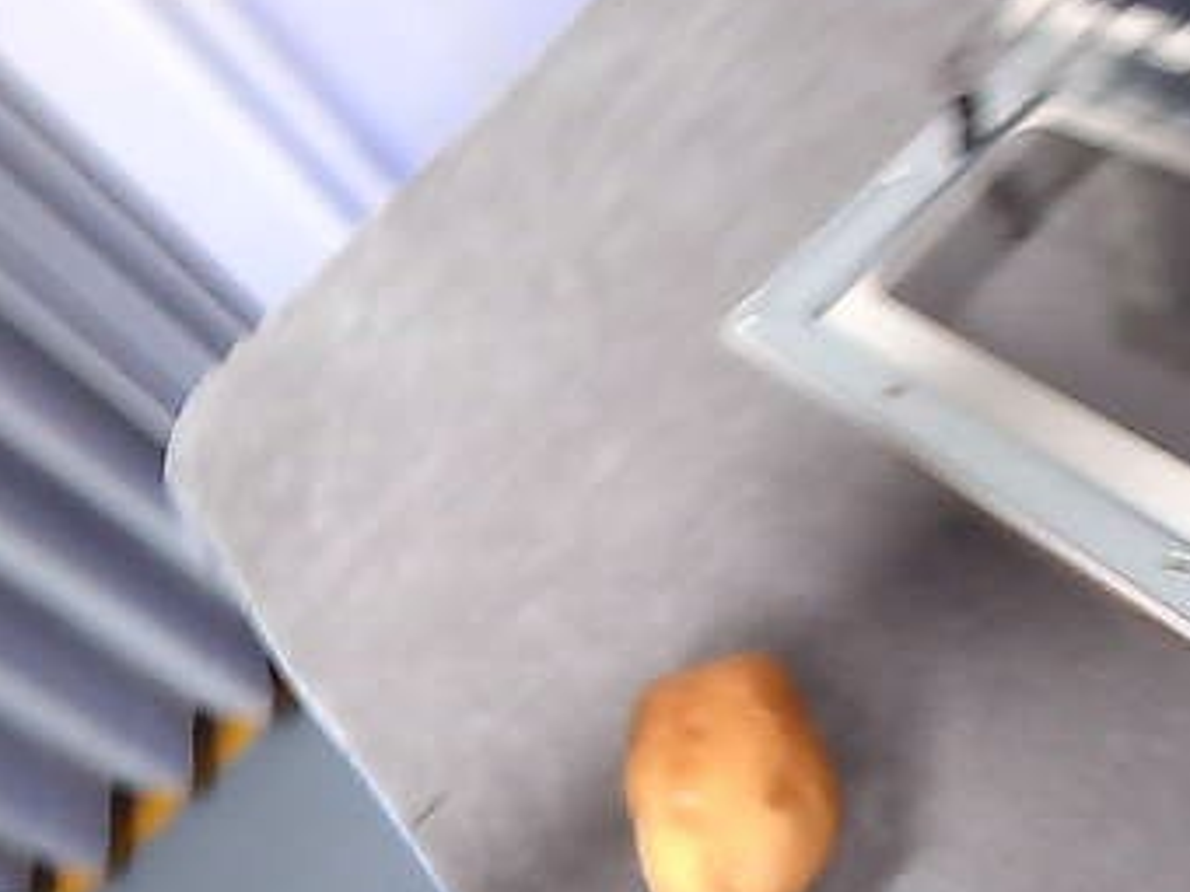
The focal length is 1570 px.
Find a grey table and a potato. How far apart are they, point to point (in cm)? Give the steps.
Grey table: at (537, 407), depth ≈ 67.5 cm
Potato: at (733, 795), depth ≈ 45.6 cm
Offset across the image ≈ 16.2 cm
Depth offset = 67.5 - 45.6 = 21.9 cm
Total distance = √(offset across the image² + depth offset²) = √(16.2² + 21.9²) = 27.2 cm
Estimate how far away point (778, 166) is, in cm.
67.4
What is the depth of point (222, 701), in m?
1.797
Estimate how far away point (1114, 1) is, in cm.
53.1
